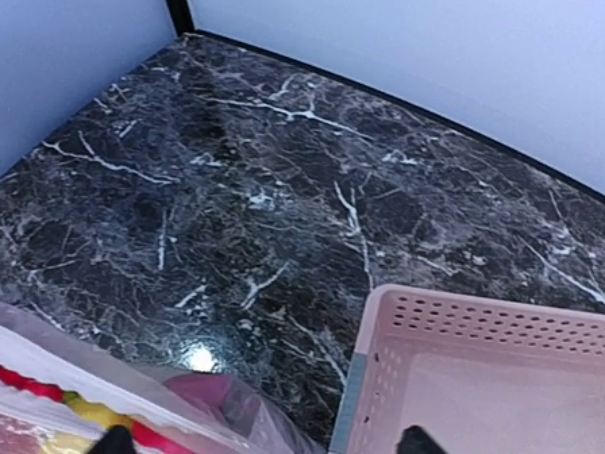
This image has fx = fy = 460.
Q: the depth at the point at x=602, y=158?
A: 494 mm.
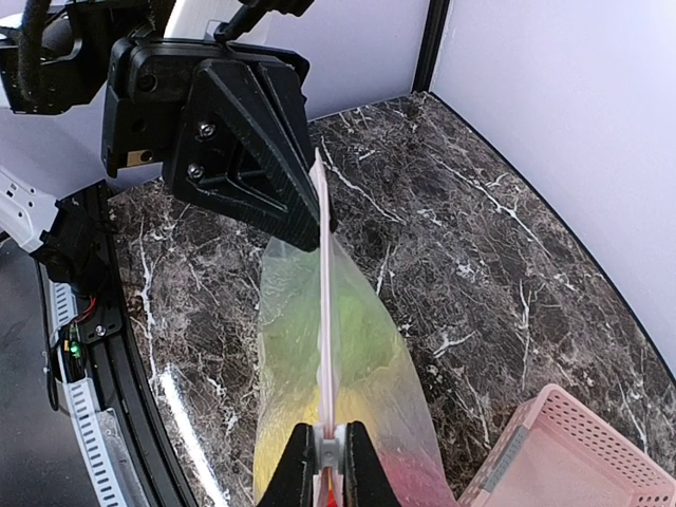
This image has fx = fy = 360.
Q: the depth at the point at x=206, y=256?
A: 501 mm.
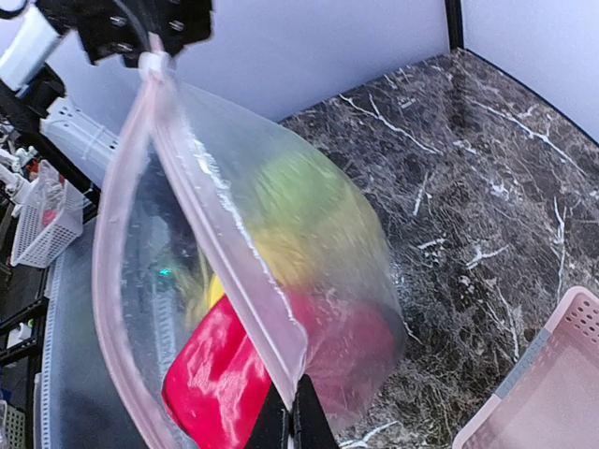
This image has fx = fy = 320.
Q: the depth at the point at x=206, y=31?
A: 204 mm.
